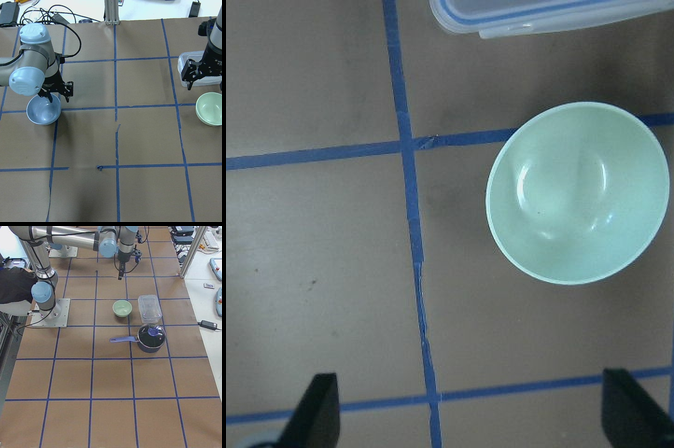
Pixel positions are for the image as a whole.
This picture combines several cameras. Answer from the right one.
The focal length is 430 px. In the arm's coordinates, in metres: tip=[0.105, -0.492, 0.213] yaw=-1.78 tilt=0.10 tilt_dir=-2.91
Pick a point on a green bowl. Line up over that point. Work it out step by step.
Green bowl: pixel (578, 192)
Where the gripper would land: (438, 239)
Error right in the image ≈ 0.119 m
Error up in the image ≈ 0.040 m
Image right, in the arm's axes = (cos(yaw), sin(yaw)) = (cos(-1.78), sin(-1.78)) = (-0.208, -0.978)
Image up, in the arm's axes = (-sin(yaw), cos(yaw)) = (0.978, -0.208)
Move = error right × image right + error up × image up = 0.119 × (-0.208, -0.978) + 0.040 × (0.978, -0.208) = (0.014, -0.125) m
Target = tip + move = (0.105, -0.492) + (0.014, -0.125) = (0.119, -0.617) m
Distance to move = √(0.014² + (-0.125)²) = 0.126 m
Lined up to begin with (within 0.02 m)? 0.126 ≥ 0.02, so no
